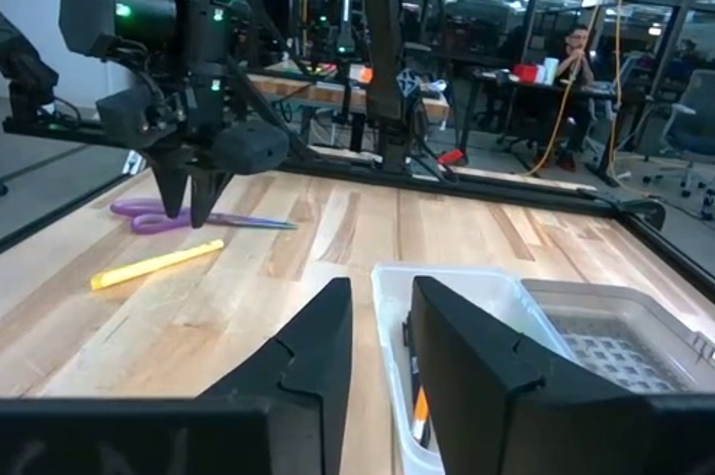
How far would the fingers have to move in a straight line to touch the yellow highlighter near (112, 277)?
36.5 cm
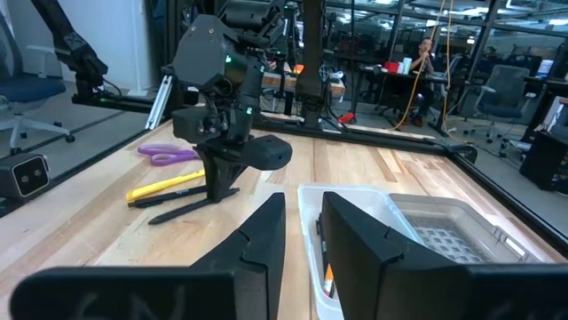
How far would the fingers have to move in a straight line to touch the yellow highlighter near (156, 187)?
37.6 cm
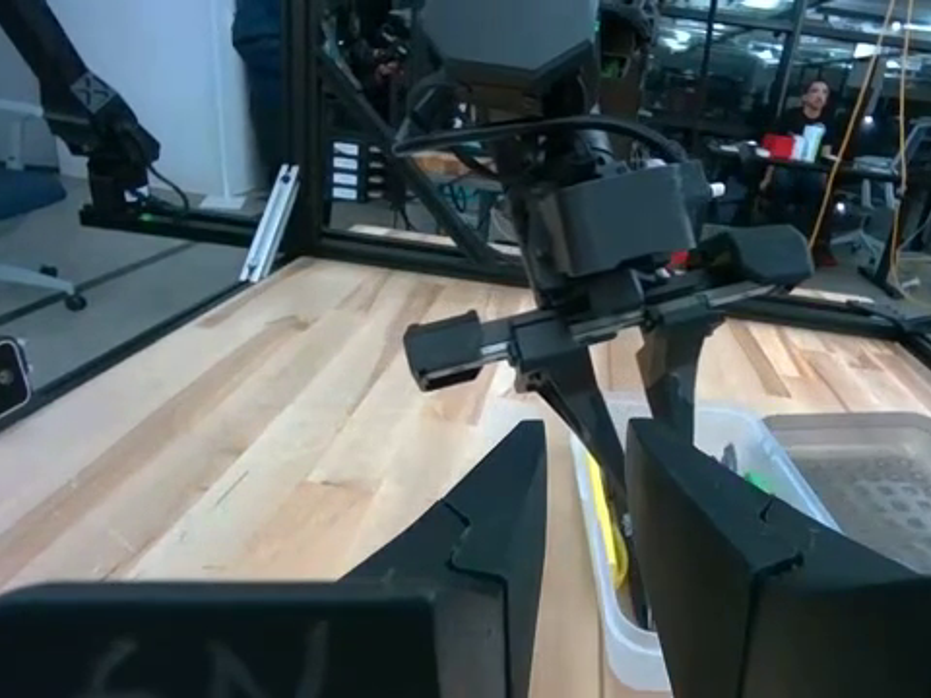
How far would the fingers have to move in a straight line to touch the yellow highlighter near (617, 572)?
24.2 cm
